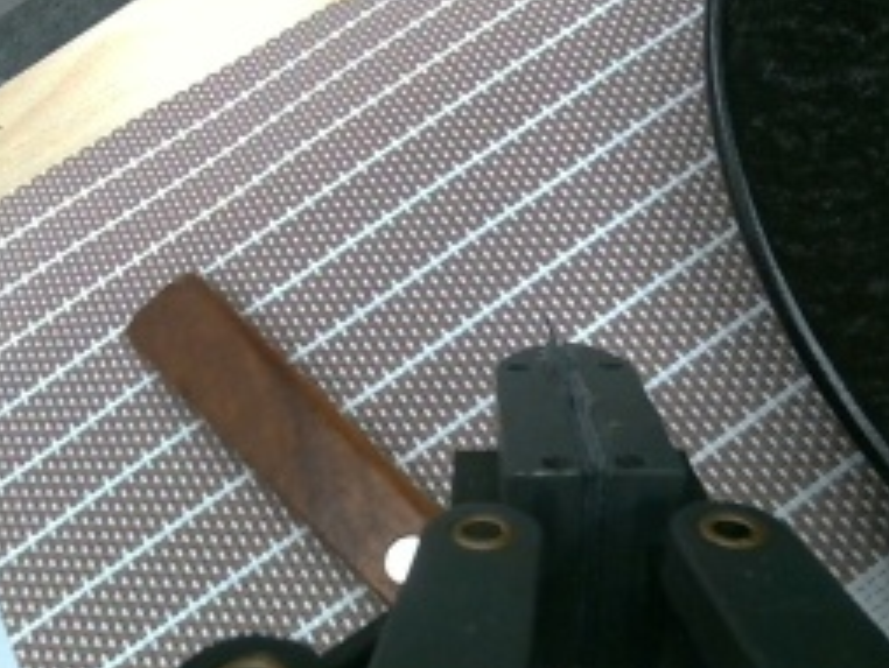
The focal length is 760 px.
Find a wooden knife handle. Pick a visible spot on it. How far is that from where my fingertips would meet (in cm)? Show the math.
Where the fingertips would meet: pixel (561, 407), depth ≈ 11.4 cm
Wooden knife handle: pixel (264, 410), depth ≈ 12.2 cm
Ahead = object depth − fingertip depth = 12.2 − 11.4 = 0.8 cm
Right of the fingertips ≈ -4.7 cm
Down from the fingertips ≈ 0.1 cm
Straight-line distance = √(ahead² + right² + down²) = √(0.8² + (-4.7)² + 0.1²) = 4.8 cm
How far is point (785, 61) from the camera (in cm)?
11.1
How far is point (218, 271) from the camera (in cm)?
14.1
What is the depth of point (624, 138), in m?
0.136
